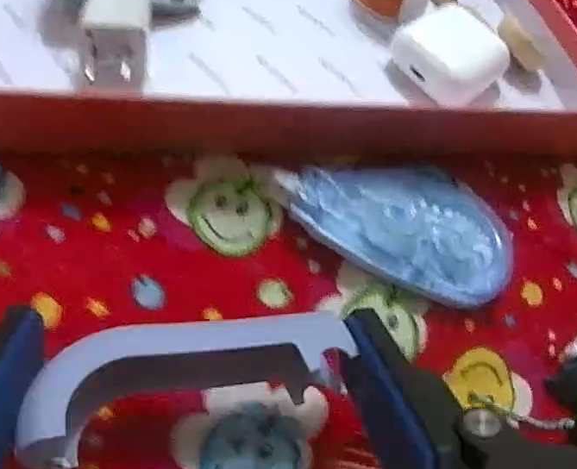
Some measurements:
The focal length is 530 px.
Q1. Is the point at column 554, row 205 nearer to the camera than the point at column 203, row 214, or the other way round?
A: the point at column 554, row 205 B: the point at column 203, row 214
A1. B

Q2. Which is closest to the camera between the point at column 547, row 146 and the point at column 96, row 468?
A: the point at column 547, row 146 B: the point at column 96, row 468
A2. B

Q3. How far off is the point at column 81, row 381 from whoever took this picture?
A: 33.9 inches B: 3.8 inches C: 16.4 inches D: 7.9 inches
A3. B

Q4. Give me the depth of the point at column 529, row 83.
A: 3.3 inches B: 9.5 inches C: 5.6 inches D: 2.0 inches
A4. B

